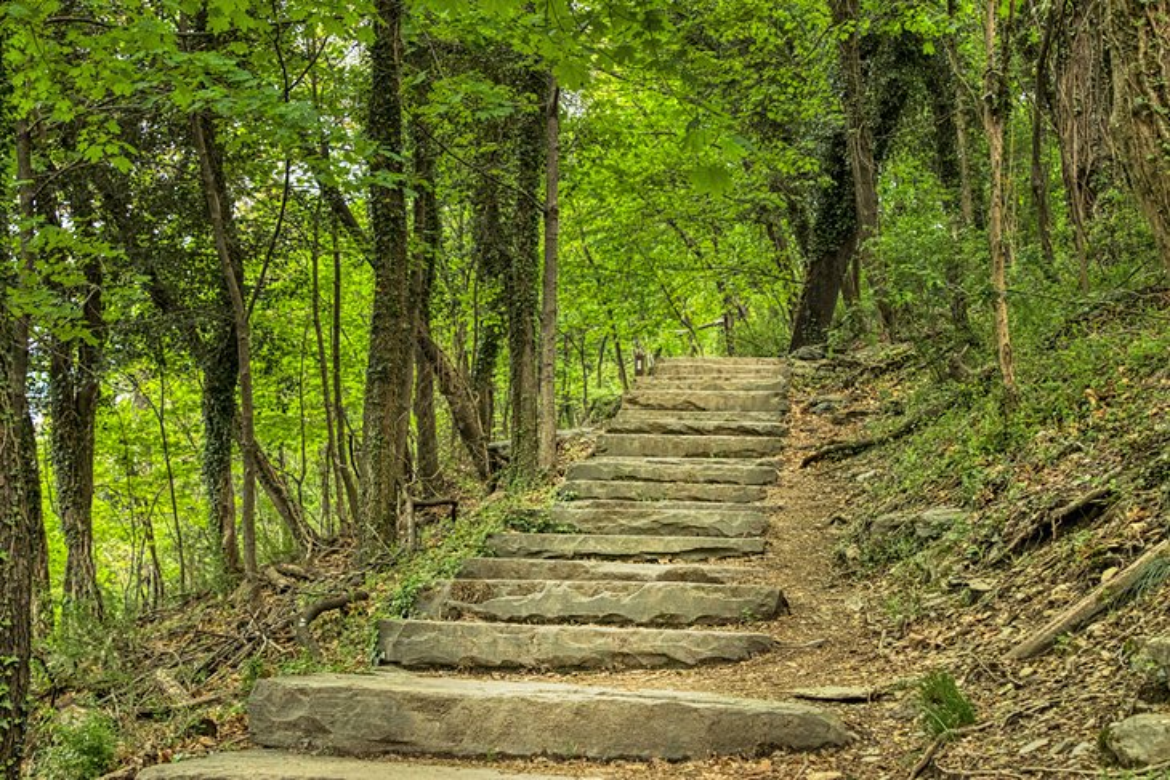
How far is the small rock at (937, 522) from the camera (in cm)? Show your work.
Opposite edges: (914, 525), (966, 515)
Physical size ≈ 36.5 cm
Size in the image = √((966 − 914)² + (525 − 515)²) = 53 px
Focal length ≈ 910 px
Distance = focal length × physical size / size in the image = 910 × 36.5 / 53 = 626.7 cm
